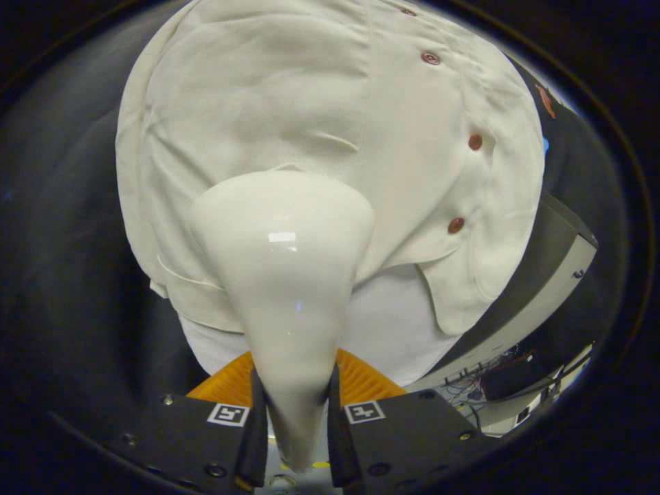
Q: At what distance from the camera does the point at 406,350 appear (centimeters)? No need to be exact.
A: 23cm.
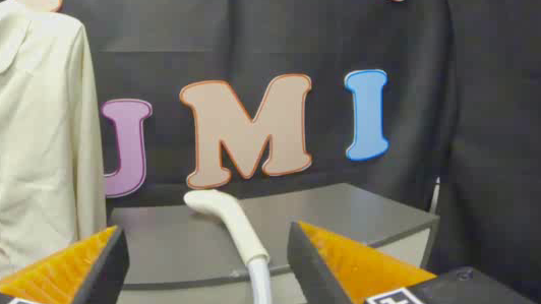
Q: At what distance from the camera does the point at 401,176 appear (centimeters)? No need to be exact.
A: 99cm.
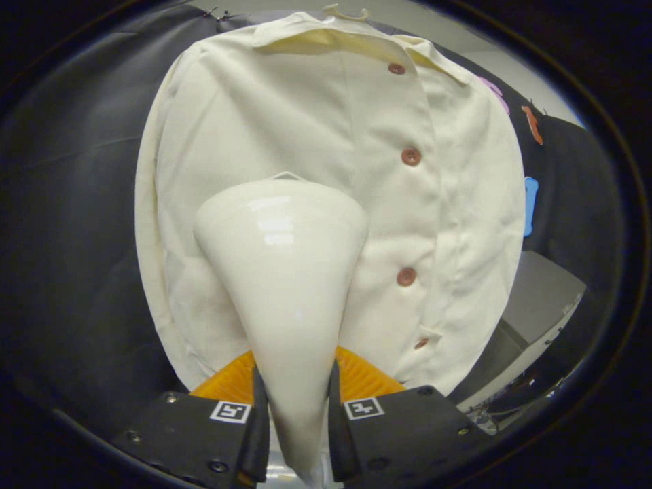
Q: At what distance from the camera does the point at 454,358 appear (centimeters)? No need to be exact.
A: 19cm.
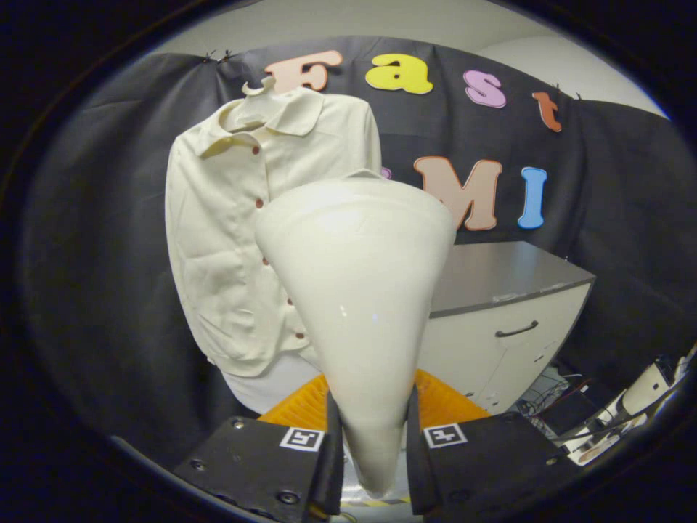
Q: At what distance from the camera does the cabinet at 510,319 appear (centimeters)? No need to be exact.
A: 34cm.
